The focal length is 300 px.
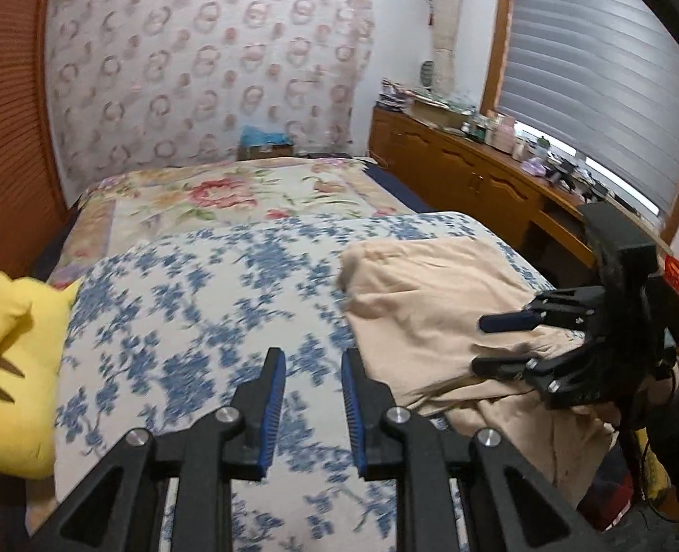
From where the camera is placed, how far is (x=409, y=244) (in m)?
0.43

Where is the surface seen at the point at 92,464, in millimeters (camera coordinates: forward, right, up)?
(136, -186, -146)

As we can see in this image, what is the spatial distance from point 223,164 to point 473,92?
1801 mm

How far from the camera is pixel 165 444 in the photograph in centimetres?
6.4

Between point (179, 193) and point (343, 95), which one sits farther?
point (343, 95)

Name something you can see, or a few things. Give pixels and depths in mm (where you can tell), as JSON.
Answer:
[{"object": "wooden sideboard", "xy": [466, 180], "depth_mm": 1578}, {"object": "floral quilt", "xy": [231, 195], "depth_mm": 1110}, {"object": "blue-flowered bed cover", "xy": [201, 308], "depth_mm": 287}, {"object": "cream-coloured garment", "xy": [432, 298], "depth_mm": 317}, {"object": "yellow plush toy", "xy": [11, 372]}]

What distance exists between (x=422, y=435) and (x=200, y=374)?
0.715 feet

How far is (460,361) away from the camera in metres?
0.27

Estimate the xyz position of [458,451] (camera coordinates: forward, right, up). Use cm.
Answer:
(6.8, 3.4, -4.8)

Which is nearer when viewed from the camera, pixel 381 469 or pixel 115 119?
pixel 381 469

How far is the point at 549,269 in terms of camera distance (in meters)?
1.45

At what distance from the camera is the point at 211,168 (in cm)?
127.8

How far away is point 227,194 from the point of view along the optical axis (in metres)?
1.11

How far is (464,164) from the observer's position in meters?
1.56

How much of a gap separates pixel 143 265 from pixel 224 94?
1869 millimetres

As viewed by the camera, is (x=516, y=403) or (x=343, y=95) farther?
(x=343, y=95)

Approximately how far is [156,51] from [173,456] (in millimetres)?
2166

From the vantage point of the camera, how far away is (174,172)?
1213 mm
